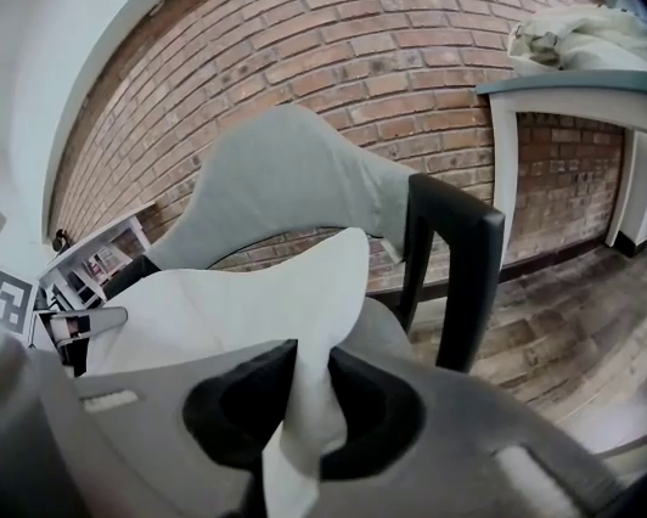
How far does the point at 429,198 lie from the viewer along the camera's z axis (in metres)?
0.13

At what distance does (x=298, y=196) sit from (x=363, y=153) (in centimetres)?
15.3

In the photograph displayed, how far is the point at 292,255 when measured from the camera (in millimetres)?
687

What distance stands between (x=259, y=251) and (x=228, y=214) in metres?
0.33

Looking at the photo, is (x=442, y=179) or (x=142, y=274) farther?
(x=442, y=179)

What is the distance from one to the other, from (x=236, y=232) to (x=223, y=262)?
1.404ft

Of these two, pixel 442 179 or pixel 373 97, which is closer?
pixel 373 97

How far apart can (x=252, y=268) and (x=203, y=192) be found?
17.38 inches

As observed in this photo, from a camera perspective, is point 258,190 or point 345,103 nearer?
point 258,190

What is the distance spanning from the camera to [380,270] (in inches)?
27.29

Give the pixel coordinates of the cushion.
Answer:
(302, 418)

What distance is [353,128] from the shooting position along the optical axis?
0.43 meters

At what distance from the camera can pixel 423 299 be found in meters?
0.74

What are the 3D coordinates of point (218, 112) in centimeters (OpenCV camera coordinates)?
(-30.6, -44.1, 40.6)

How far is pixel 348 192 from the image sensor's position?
285mm

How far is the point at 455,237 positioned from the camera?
104 mm

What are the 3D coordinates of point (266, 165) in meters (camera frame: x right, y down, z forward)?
(-0.110, -0.186, 0.331)

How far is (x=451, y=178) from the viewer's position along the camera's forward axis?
47.8 cm
